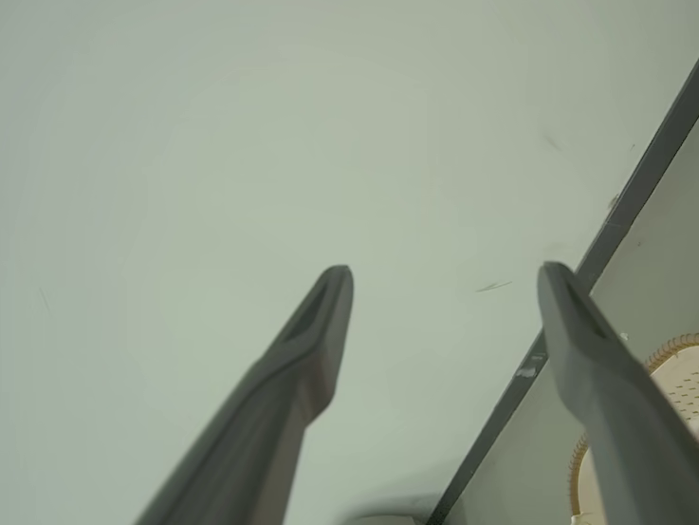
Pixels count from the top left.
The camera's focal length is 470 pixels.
Input: Distance from the point at (x=477, y=296) to the point at (x=502, y=1) (inches)? Use a full sentence.
Output: The 3D distance between the point at (x=502, y=1) and the point at (x=477, y=296) comes to 16.7 inches.
Input: So how far away from us is the point at (x=81, y=25) in this picture (inches)? Use a full sentence.
Output: The point at (x=81, y=25) has a depth from the camera of 18.6 inches.
Input: If I drew a straight line from the point at (x=287, y=79) to the point at (x=81, y=25), how long would it be (inches)? Use a full sentence.
Output: In the real scene, the point at (x=287, y=79) and the point at (x=81, y=25) are separated by 7.6 inches, point to point.
Input: Calculate the distance from the point at (x=462, y=189) to the point at (x=358, y=32). (Unit: inches) Use a full sentence.
Output: The straight-line distance between the point at (x=462, y=189) and the point at (x=358, y=32) is 9.1 inches.
Input: between the point at (x=502, y=1) and the point at (x=115, y=359) which is further from camera
Use a full sentence.
Output: Of the pair the point at (x=502, y=1) and the point at (x=115, y=359), the one farther out is the point at (x=115, y=359).
Input: Can you tell me which is farther away, the point at (x=477, y=296) or the point at (x=462, y=189)? Use a full sentence.
Output: Between the point at (x=477, y=296) and the point at (x=462, y=189), the greater distance from the camera belongs to the point at (x=477, y=296).
